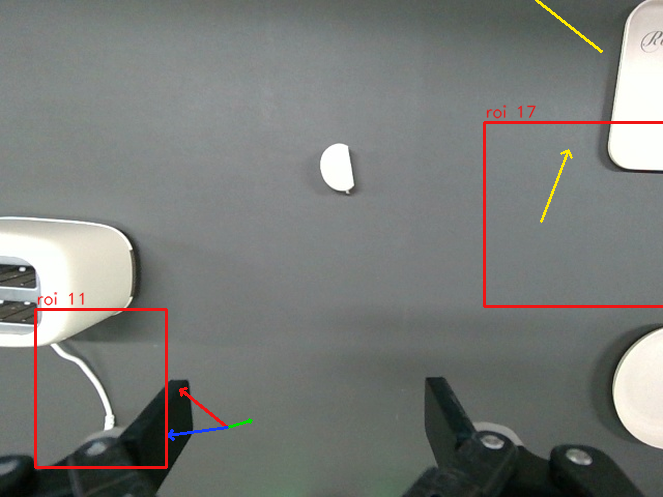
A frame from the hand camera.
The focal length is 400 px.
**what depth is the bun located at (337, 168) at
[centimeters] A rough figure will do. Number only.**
55

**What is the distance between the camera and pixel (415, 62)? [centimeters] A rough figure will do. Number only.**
55

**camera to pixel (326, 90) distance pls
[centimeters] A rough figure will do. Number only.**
56

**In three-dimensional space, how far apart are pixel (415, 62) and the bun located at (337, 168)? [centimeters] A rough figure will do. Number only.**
18

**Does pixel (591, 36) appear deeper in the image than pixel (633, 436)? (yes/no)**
No

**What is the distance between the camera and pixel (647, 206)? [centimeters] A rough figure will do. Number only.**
57

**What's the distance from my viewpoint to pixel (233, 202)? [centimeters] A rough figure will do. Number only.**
58

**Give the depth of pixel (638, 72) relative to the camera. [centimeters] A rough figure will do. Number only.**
55

